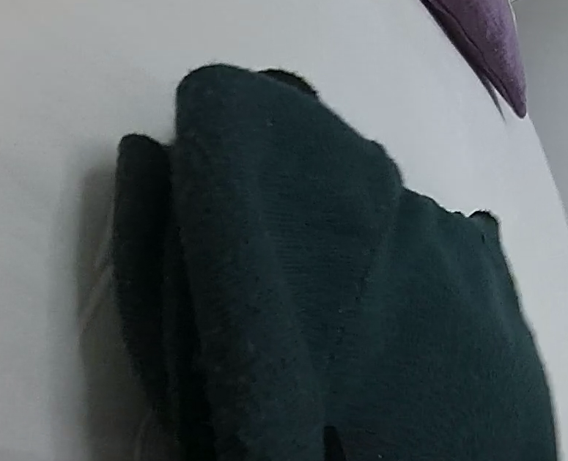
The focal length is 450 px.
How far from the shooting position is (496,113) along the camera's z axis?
2.231ft

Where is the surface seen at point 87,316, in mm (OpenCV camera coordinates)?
(-51, 21, 106)

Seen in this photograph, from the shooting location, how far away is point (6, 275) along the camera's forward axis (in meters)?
0.094

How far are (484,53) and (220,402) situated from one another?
0.764 metres

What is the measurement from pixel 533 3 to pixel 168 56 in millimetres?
3002

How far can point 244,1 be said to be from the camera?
22.8 centimetres

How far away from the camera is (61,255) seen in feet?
0.352

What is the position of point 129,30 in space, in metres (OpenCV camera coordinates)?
(-0.058, -0.081, 0.157)

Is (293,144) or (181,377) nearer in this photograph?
(181,377)

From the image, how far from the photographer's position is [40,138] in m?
0.115

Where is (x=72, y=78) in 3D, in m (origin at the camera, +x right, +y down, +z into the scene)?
(-0.067, -0.053, 0.130)

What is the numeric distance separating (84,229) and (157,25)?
0.334ft

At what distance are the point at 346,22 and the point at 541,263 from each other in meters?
0.404

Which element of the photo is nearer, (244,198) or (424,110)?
(244,198)

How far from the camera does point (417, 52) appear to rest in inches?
17.67

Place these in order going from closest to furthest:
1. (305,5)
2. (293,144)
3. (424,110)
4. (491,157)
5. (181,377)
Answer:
(181,377)
(293,144)
(305,5)
(424,110)
(491,157)

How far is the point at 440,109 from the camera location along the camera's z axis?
41.7cm

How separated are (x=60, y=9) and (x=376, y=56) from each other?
0.864 ft

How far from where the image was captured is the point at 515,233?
18.36 inches

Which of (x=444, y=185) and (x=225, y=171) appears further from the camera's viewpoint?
(x=444, y=185)

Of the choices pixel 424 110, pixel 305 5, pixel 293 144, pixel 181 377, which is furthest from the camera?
pixel 424 110

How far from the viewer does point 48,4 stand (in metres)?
0.133

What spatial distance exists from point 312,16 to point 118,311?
0.252m
